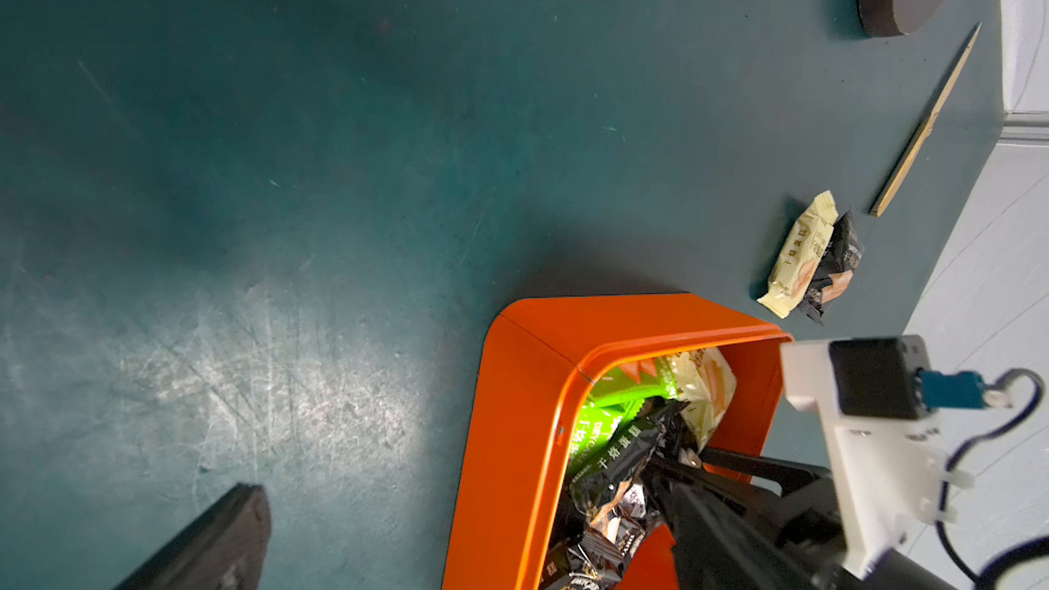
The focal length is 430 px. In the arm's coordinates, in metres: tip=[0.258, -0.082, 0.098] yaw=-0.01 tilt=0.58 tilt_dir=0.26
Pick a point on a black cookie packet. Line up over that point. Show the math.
Black cookie packet: at (624, 451)
Going straight down, the gripper lands at: (351, 350)
Error right in the picture: about 0.123 m
Error up in the picture: about -0.073 m
Picture right, in the arm's axes = (cos(yaw), sin(yaw)) = (cos(-0.01), sin(-0.01)) = (1.000, -0.010)
Picture up, in the arm's axes = (-sin(yaw), cos(yaw)) = (0.010, 1.000)
Move = error right * picture right + error up * picture up = 0.123 * (1.000, -0.010) + (-0.073) * (0.010, 1.000) = (0.122, -0.074) m
New position = tip + move = (0.258, -0.082) + (0.122, -0.074) = (0.380, -0.156) m
Length of the move = sqrt(0.122^2 + (-0.074)^2) = 0.143 m
Lined up to begin with (within 0.02 m)? 0.143 >= 0.02, so no
